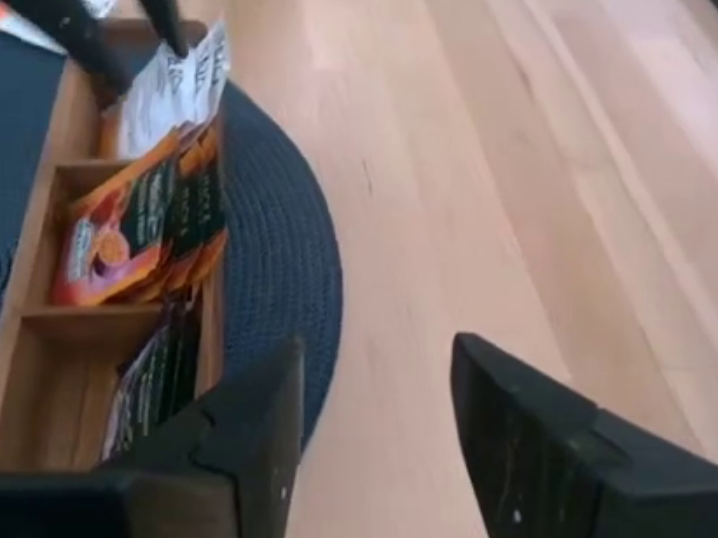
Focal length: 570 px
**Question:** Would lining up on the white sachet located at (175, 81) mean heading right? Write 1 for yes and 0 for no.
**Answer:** 0

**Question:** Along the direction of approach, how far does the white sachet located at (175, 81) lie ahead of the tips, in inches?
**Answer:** 7.5 in

